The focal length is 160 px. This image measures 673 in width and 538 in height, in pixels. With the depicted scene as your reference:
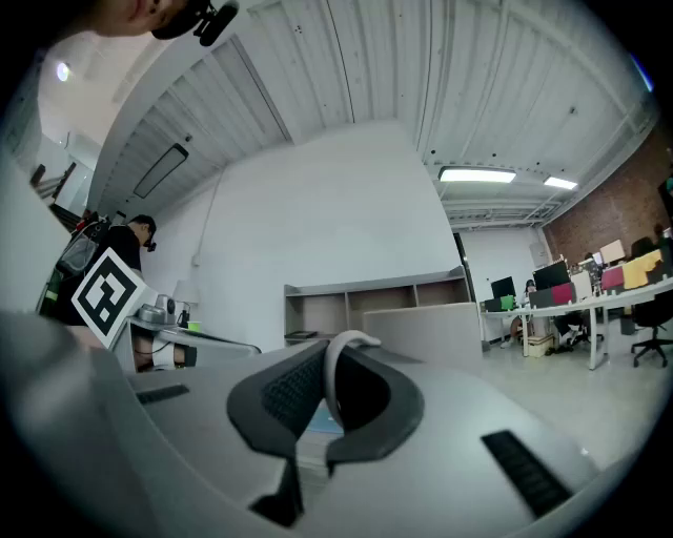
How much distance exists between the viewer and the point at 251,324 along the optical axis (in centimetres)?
89.0

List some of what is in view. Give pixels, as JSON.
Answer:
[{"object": "cup", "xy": [195, 326]}]

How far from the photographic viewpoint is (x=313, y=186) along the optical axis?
1.087 metres

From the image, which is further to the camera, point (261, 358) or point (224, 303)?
point (224, 303)

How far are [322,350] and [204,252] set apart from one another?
1.577m

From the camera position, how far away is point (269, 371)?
0.208 ft

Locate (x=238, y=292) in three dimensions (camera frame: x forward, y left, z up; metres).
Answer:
(0.974, 0.659, -0.186)

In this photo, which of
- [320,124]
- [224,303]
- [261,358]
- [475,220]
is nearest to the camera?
[261,358]

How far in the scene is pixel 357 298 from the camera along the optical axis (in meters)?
0.813

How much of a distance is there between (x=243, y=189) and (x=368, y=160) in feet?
3.713

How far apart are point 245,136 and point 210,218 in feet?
3.068

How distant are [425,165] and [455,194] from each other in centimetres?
97.0

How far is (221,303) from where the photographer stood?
98.4 cm

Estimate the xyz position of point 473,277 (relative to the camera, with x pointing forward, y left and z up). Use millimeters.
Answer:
(2849, -3057, -279)

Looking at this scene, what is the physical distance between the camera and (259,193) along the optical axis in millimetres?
1203

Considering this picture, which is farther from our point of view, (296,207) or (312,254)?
(296,207)

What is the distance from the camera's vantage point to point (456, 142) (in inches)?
53.09

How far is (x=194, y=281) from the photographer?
111.2 cm
